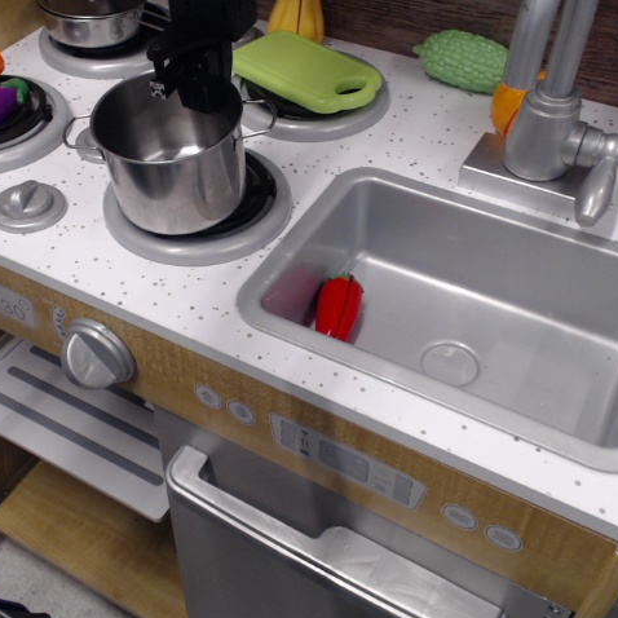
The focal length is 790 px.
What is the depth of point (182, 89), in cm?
52.0
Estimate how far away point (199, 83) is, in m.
0.50
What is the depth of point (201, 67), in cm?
49.0
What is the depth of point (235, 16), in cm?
46.0
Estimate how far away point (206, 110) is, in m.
0.52
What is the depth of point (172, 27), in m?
0.48
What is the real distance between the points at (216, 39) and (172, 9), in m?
0.03
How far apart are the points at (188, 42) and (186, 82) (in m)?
0.05
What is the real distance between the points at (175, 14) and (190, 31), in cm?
1.5
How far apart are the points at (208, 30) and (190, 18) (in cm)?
1.3
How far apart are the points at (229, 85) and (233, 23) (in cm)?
6.9
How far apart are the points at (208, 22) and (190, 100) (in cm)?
6.6
